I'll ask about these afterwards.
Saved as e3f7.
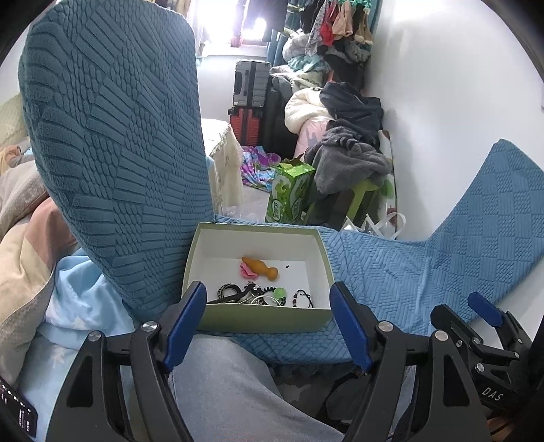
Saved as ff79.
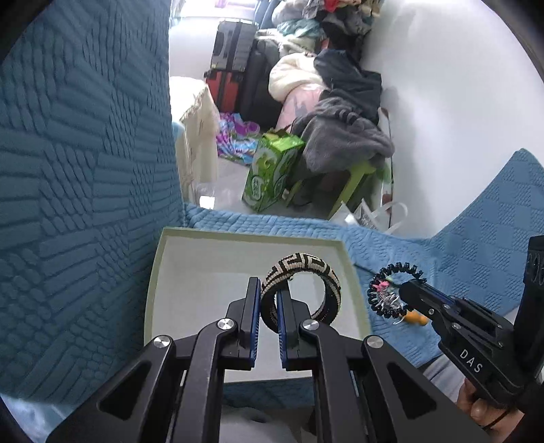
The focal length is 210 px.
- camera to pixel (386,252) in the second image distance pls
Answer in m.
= 0.455
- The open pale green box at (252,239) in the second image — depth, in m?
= 0.264
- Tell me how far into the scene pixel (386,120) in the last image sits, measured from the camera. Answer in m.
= 0.840
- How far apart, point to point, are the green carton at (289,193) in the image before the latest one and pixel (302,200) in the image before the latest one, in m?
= 0.175
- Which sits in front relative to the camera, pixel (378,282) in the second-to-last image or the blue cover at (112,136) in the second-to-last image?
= blue cover at (112,136) in the second-to-last image
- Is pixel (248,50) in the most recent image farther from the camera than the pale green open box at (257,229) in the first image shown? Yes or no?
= yes
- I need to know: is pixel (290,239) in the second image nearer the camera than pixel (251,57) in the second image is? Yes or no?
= yes
